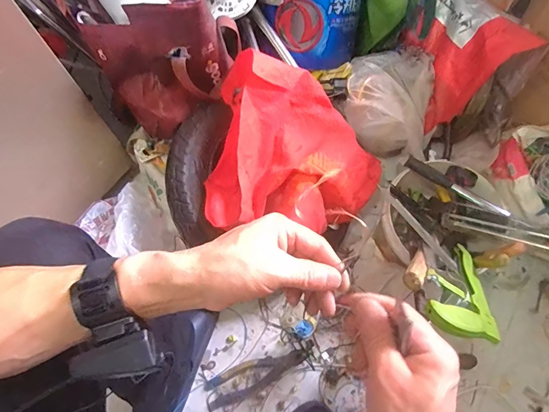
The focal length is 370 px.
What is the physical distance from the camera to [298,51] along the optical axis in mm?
811

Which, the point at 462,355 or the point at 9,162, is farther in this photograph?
the point at 462,355

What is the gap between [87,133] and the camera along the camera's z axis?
720 mm

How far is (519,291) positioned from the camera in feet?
2.601

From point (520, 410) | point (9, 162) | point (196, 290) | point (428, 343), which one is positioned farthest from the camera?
point (520, 410)

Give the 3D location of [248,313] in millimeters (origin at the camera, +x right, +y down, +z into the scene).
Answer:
(-55, 225, 775)

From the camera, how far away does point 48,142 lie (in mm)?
666

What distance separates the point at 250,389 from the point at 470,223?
54.0 cm

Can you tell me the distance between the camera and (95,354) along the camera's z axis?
29.7cm

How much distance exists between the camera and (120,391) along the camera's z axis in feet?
1.873

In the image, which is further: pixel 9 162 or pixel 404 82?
pixel 404 82

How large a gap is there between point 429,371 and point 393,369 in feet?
0.081

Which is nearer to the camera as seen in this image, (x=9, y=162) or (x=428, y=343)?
(x=428, y=343)

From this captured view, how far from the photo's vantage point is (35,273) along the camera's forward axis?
12.03 inches

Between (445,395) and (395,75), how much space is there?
0.705 metres

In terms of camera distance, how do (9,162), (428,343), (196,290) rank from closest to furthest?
1. (428,343)
2. (196,290)
3. (9,162)

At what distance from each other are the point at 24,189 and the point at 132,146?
20.7 cm

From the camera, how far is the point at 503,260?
58.6cm

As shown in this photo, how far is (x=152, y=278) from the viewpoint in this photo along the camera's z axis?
0.970 feet

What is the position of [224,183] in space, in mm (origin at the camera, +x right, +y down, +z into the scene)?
(-89, -40, 664)

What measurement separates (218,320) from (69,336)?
0.487m

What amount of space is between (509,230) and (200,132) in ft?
1.948

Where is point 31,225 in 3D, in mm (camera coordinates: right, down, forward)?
(-247, 20, 384)
